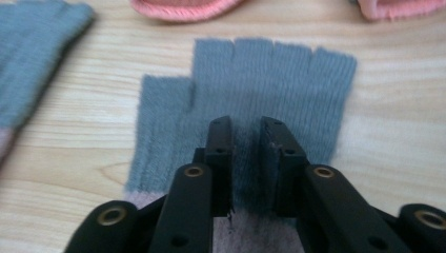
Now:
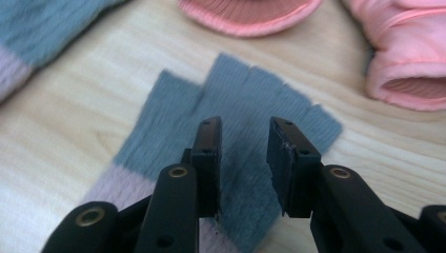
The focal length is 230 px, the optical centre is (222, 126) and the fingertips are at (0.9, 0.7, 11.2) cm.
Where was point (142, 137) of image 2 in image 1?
[148, 152]
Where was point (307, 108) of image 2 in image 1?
[309, 55]
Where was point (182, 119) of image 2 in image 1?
[183, 117]
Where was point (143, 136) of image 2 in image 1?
[149, 151]
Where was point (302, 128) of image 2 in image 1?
[312, 77]
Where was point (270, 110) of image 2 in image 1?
[271, 73]
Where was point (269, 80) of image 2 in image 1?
[257, 45]
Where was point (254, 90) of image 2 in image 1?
[245, 60]
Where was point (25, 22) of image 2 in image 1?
out of view
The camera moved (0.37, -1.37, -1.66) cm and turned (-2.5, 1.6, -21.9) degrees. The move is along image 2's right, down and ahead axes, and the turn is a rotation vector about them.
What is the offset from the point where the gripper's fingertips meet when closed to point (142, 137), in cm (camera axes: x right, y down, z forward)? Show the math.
Same point in image 1: (148, 152)
Lens distortion: small
Corrected for the turn = (148, 152) rotated by (2.5, -1.6, 21.9) degrees = (139, 111)
Parallax in y = 111 - 137 = -26 px
Pixels from centre = 111 - 126 = -15 px
Depth = (focal length × move down - pixels from centre × move ahead) / parallax = (230 × (-1.37) - (-15) × (-1.66)) / (-26) = (-315.1 - 24.9) / (-26) = -340 / (-26) = 13.1 cm
Right of the camera = (x - centre x) × depth / focal length = (142 - 222) × 13.1 / 230 = -4.6 cm
Down from the camera = (y - centre y) × depth / focal length = (137 - 126) × 13.1 / 230 = 0.6 cm
Offset = (right, down, depth) - fingertips = (-4.6, 0.6, 13.1) - (0.9, 0.7, 11.2) = (-5.5, -0.1, 1.9) cm
If I closed now, would that point be between the fingertips? no
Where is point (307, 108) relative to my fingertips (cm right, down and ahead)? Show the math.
Same point in image 1: (309, 55)
Lens distortion: small
Corrected for the turn = (309, 55) rotated by (2.5, -1.6, 21.9) degrees = (325, 82)
Parallax in y = 82 - 108 = -26 px
Pixels from centre = 82 - 126 = -44 px
Depth = (focal length × move down - pixels from centre × move ahead) / parallax = (230 × (-1.37) - (-44) × (-1.66)) / (-26) = (-315.1 - 73.04) / (-26) = -388.14 / (-26) = 14.9 cm
Right of the camera = (x - centre x) × depth / focal length = (307 - 222) × 14.9 / 230 = 5.5 cm
Down from the camera = (y - centre y) × depth / focal length = (108 - 126) × 14.9 / 230 = -1.2 cm
Offset = (right, down, depth) - fingertips = (5.5, -1.2, 14.9) - (0.9, 0.7, 11.2) = (4.6, -1.9, 3.7) cm
If I closed now, would that point be between the fingertips? no
